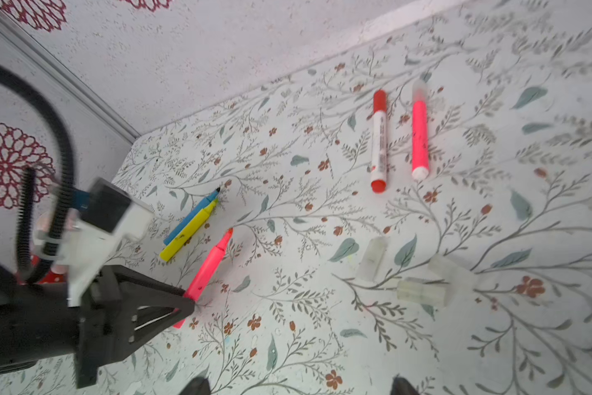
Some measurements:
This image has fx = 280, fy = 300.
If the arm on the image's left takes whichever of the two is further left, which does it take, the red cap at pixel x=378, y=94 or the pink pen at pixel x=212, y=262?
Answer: the pink pen
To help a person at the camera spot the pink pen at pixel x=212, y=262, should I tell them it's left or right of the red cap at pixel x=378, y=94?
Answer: left
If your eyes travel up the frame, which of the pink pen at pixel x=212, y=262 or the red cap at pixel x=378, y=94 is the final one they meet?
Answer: the red cap
